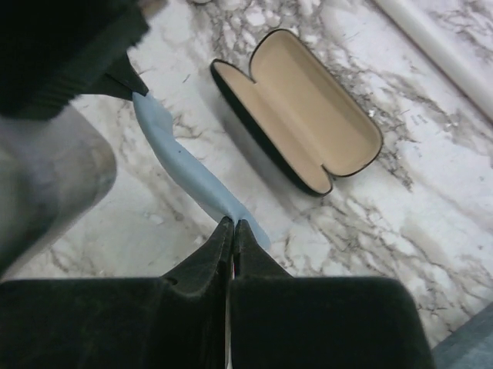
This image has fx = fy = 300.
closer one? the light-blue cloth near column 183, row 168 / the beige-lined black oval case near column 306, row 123 light-blue cloth
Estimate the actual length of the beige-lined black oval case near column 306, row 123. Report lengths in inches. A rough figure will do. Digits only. 6
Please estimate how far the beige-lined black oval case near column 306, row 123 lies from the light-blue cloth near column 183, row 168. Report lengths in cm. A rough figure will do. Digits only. 19
